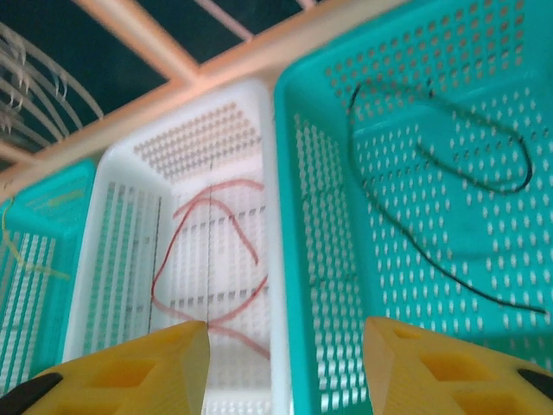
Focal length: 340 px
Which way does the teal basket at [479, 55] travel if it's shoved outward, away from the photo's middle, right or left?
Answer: right
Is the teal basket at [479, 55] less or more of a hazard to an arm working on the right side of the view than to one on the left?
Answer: more
